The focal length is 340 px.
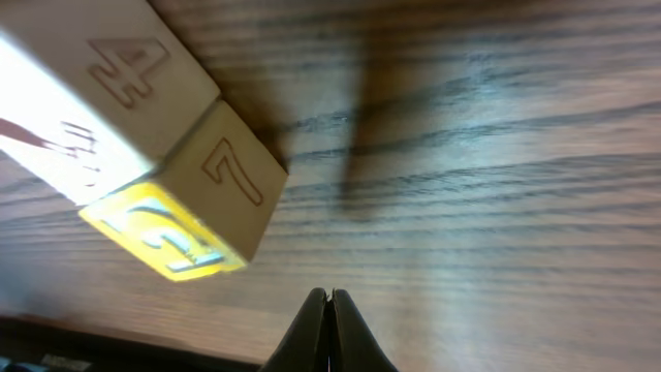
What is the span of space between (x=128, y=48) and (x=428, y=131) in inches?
2.49

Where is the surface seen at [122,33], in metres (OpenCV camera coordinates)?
(-0.038, -0.028, 0.061)

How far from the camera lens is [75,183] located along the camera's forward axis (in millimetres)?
66

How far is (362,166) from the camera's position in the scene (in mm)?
89

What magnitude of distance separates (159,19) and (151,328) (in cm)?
22.0

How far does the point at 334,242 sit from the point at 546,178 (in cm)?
6.5

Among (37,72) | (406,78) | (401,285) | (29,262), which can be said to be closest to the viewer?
(37,72)

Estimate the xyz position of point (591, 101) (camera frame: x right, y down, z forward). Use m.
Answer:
(0.052, -0.016, 0.065)

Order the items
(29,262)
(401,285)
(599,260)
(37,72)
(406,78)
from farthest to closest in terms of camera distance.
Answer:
1. (29,262)
2. (401,285)
3. (599,260)
4. (406,78)
5. (37,72)

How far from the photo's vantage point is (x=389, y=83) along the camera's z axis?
0.07 m

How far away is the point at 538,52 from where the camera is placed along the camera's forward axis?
61mm

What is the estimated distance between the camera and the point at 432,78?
2.70 inches

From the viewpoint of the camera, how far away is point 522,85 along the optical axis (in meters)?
0.07

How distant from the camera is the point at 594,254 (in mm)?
93

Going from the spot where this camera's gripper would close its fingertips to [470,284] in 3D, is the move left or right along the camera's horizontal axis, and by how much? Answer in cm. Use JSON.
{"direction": "right", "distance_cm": 4.9}

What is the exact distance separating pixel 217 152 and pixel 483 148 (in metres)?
0.06

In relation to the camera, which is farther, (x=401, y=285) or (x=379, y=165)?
(x=401, y=285)

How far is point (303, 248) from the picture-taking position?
121 mm

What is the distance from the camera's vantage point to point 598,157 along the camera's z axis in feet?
0.24

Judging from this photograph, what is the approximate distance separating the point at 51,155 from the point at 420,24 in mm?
73

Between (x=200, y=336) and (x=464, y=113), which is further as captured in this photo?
(x=200, y=336)

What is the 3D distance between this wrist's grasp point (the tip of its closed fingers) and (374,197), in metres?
0.03

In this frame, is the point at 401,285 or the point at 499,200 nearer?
the point at 499,200

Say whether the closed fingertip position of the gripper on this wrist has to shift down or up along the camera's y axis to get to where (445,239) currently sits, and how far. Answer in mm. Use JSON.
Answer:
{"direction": "up", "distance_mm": 18}

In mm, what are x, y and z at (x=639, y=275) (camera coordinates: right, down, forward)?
(89, 26, 94)

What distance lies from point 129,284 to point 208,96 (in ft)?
0.50

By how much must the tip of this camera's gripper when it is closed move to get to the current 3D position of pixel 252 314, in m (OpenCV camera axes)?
(-0.038, 0.032, 0.077)
